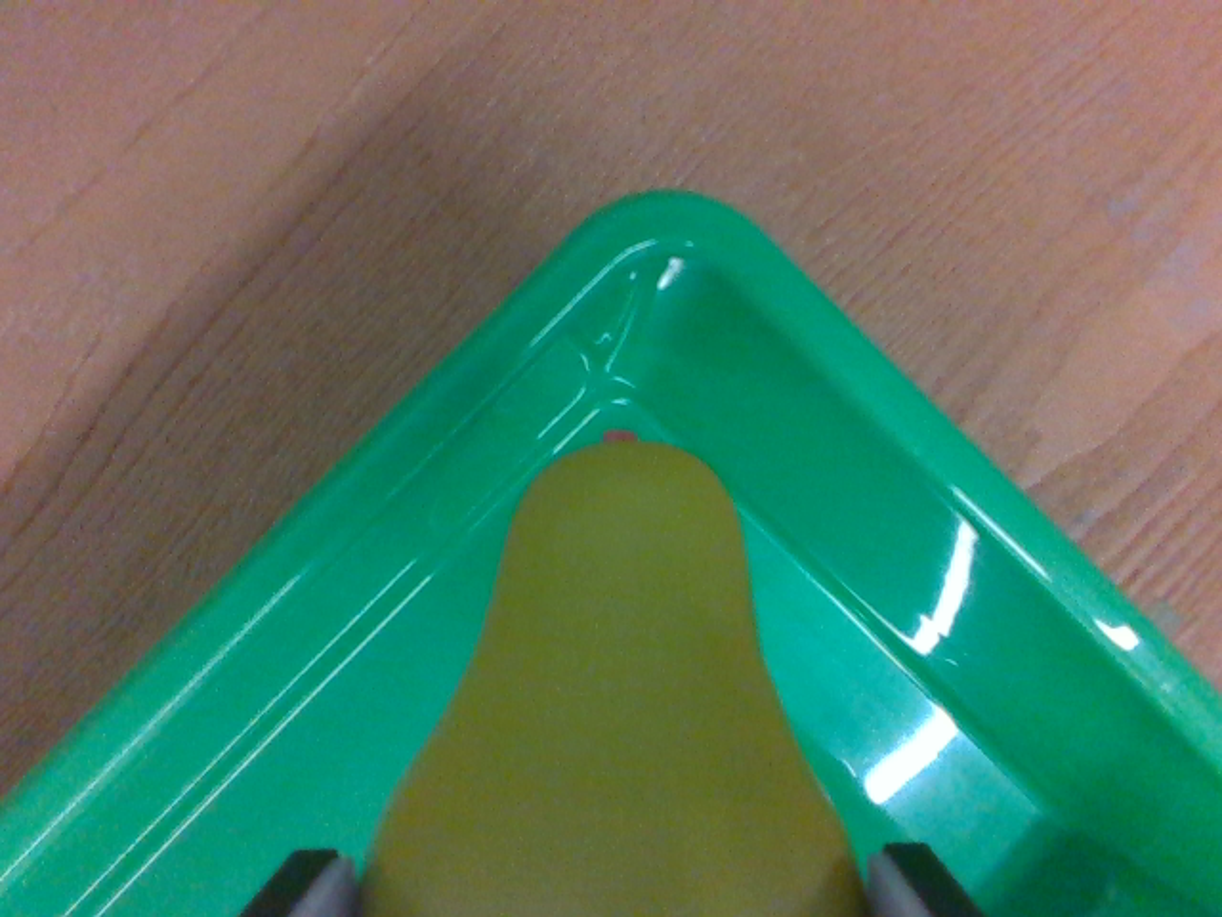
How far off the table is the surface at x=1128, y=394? It's 0mm up.
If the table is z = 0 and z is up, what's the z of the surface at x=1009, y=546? It's 130mm up.
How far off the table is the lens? The camera is at 347mm.
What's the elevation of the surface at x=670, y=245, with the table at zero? It's 131mm up.
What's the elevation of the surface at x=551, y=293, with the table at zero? It's 130mm up.
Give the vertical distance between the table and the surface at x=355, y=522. It's 129mm up.
